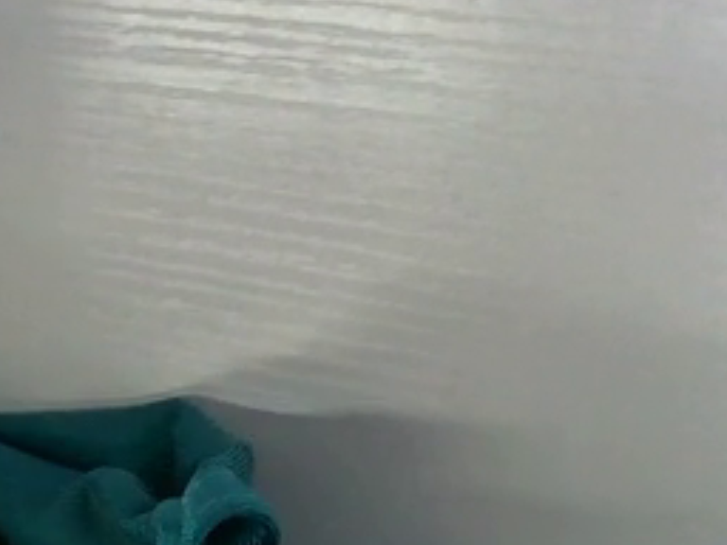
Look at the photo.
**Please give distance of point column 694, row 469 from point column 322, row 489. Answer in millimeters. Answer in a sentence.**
The 3D distance between point column 694, row 469 and point column 322, row 489 comes to 53 millimeters.

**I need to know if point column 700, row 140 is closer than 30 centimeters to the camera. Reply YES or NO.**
YES

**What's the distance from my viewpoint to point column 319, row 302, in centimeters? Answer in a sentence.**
From the viewpoint of this photo, point column 319, row 302 is 16.5 centimeters away.

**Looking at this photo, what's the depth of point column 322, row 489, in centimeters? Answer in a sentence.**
The z-distance from the camera to point column 322, row 489 is 17.0 centimeters.

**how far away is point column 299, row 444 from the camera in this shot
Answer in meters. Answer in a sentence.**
The distance from the camera to point column 299, row 444 is 0.169 meters.

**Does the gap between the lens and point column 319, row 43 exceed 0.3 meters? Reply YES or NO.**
NO

